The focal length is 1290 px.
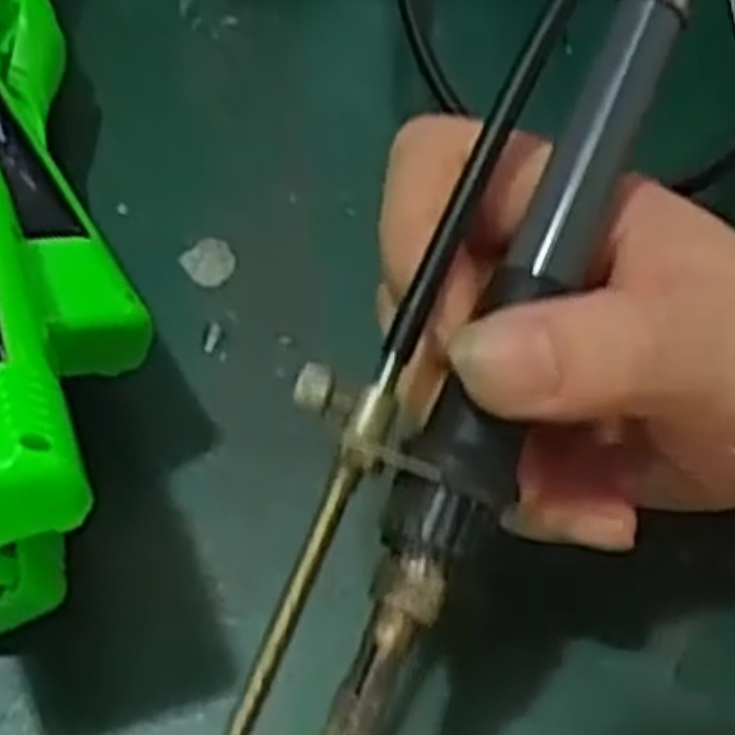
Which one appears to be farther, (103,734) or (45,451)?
(103,734)

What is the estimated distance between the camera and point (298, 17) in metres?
0.39

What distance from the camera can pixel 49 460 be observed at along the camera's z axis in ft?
0.69

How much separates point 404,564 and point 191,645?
0.304ft

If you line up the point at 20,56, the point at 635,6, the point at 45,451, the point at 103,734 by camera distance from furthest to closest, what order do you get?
the point at 20,56 > the point at 103,734 > the point at 635,6 > the point at 45,451

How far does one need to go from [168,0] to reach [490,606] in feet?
0.68

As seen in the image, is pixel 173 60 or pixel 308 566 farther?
pixel 173 60

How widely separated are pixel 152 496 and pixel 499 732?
0.10 metres

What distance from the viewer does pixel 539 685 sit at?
291 mm

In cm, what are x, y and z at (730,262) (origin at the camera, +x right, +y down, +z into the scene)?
(7.2, -2.1, 25.1)

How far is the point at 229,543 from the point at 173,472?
0.075ft

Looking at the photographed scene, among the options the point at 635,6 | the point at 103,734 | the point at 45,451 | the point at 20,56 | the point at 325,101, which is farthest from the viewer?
the point at 325,101

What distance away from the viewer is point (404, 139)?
24.7 cm

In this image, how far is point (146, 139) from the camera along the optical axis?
36.3 centimetres

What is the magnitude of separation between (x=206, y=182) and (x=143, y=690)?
136mm

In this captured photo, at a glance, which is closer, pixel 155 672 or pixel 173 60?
pixel 155 672

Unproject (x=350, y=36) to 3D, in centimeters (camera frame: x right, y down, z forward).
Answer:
(-0.5, -9.8, 38.2)

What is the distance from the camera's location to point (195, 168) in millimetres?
357

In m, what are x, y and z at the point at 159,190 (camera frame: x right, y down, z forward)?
(-0.056, -0.048, 0.352)

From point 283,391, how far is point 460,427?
111 millimetres

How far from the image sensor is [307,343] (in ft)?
1.09

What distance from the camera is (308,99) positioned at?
1.211 ft

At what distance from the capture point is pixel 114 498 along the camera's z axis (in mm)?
311
